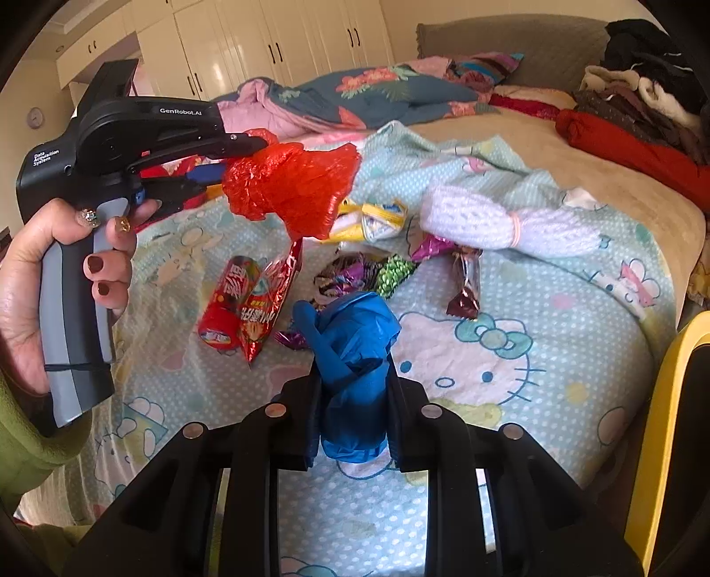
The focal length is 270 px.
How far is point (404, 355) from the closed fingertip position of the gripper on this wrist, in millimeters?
40

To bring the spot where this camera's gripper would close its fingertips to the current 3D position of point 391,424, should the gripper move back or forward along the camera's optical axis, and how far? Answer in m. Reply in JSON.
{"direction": "back", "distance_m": 0.045}

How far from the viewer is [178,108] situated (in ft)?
0.32

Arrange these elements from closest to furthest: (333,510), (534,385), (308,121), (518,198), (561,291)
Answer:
(333,510) < (534,385) < (561,291) < (518,198) < (308,121)

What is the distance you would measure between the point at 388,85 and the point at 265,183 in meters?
0.80

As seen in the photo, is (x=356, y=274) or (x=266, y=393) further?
(x=356, y=274)

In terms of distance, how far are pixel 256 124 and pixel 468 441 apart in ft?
3.84

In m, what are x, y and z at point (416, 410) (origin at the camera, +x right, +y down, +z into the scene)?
(0.020, 0.038, 0.080)

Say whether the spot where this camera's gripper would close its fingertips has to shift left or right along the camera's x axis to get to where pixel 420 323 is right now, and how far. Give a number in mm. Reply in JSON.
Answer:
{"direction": "right", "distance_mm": 42}

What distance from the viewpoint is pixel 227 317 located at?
0.623 feet

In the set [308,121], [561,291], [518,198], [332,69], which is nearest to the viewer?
[561,291]

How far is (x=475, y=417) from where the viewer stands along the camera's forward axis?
0.12 metres

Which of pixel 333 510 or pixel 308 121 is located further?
pixel 308 121

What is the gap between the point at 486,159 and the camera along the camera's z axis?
33.8 centimetres

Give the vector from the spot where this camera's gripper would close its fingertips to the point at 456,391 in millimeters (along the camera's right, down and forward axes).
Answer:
(54, 17, 3)

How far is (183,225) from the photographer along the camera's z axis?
1.314ft

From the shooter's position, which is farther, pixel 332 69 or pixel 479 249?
pixel 332 69

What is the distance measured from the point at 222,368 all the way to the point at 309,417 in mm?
132

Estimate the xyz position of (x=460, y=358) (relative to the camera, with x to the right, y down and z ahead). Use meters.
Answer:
(0.062, 0.039, 0.146)

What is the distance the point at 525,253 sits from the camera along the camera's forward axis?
7.57 inches

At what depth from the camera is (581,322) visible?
0.14 metres

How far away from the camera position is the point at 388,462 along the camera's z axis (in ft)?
0.37

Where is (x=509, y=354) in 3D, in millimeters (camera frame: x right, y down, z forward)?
(92, 37, 139)

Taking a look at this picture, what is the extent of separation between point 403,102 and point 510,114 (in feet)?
1.46

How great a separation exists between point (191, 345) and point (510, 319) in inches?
9.85

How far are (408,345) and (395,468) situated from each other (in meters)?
0.07

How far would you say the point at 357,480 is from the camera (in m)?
0.11
